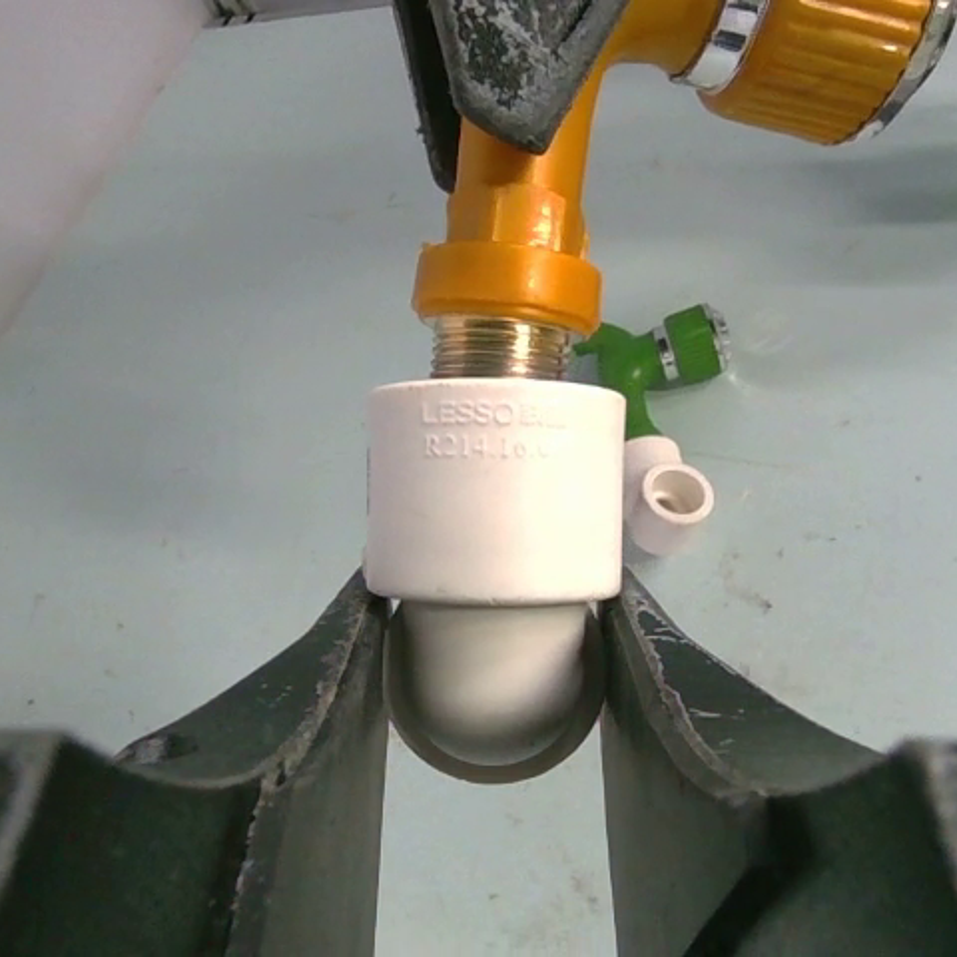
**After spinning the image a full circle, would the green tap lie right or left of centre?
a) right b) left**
a

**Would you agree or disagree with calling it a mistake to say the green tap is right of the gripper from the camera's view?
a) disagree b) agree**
a

